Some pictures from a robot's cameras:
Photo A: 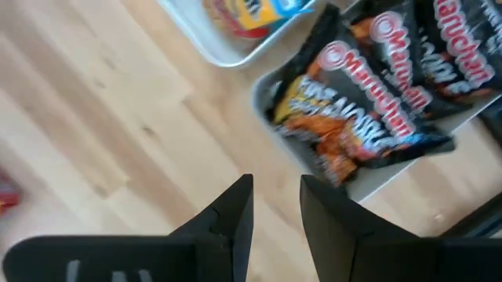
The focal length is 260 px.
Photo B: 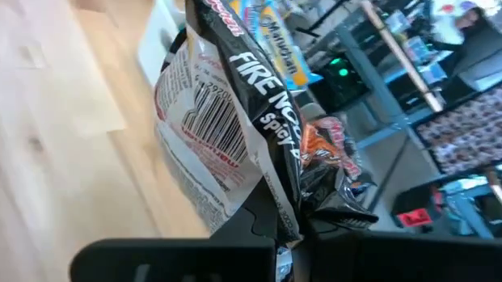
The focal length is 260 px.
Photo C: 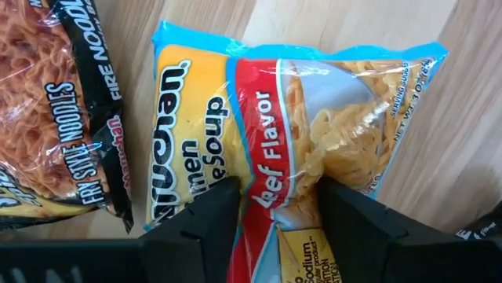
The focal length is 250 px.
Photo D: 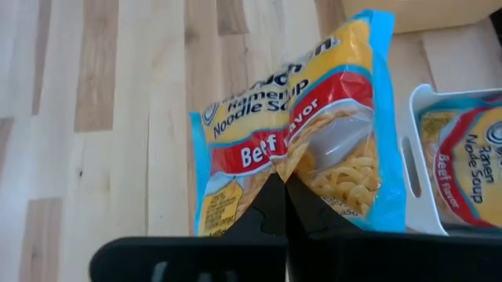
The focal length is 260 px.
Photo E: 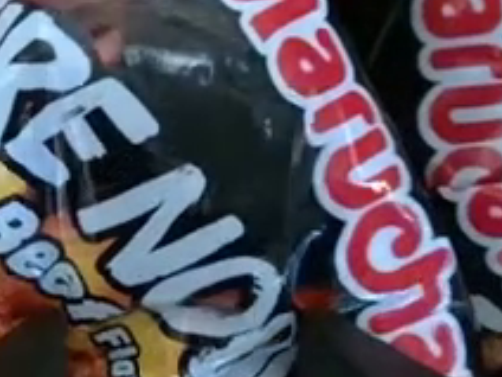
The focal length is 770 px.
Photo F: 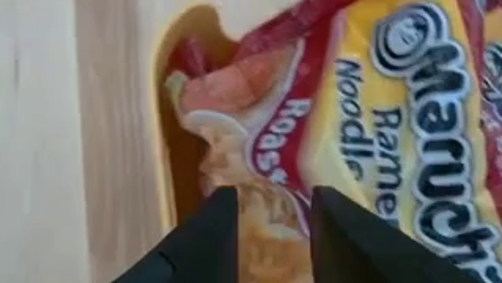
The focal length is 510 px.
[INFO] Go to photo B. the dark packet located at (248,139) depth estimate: 9.9 centimeters
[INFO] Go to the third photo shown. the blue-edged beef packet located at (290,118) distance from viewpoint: 8.3 centimeters
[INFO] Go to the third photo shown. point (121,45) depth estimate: 11.3 centimeters
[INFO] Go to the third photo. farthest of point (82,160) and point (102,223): point (102,223)
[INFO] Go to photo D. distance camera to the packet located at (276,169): 10.4 centimeters
